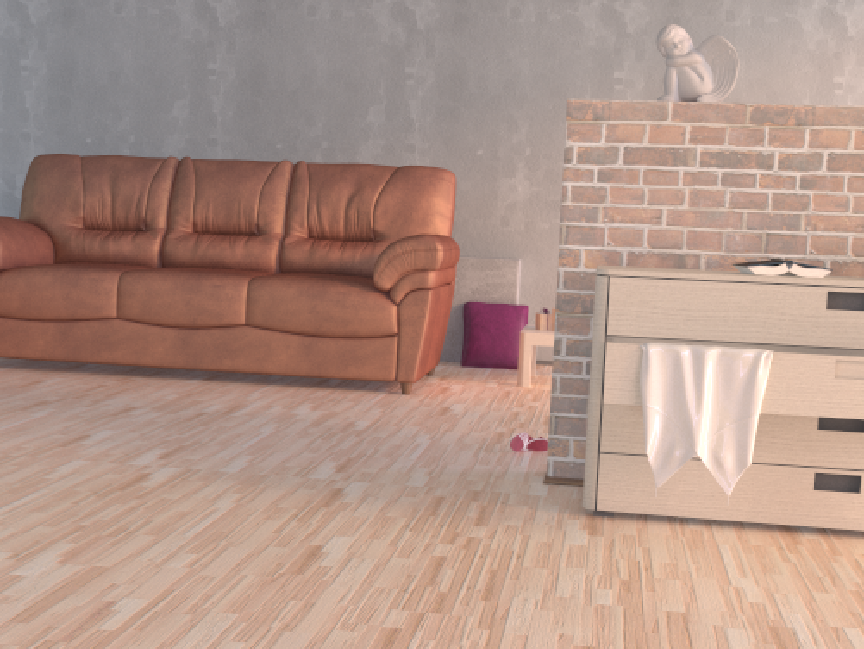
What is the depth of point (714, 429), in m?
3.460
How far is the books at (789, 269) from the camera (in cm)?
380.5
